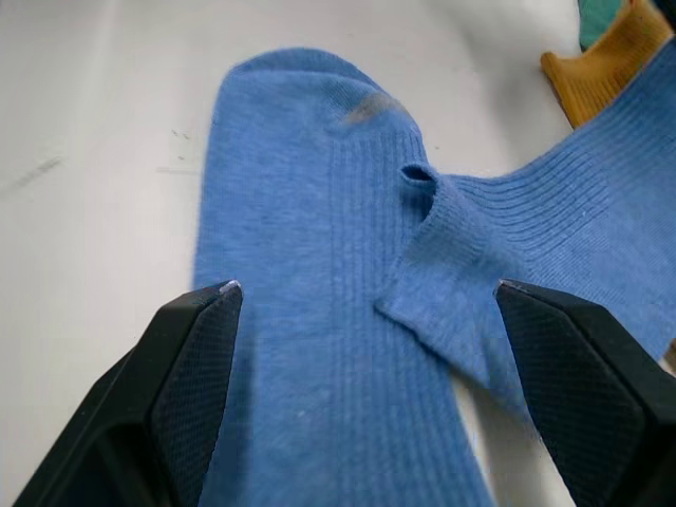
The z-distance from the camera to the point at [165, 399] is 0.06 metres.
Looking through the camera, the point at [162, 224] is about 0.13 metres away.
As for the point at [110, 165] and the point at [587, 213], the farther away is the point at [587, 213].
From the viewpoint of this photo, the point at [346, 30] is 0.19 metres away.
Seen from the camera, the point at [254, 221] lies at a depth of 0.13 metres.
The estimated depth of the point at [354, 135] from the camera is 0.15 metres.
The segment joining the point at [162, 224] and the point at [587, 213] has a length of 0.15 metres.
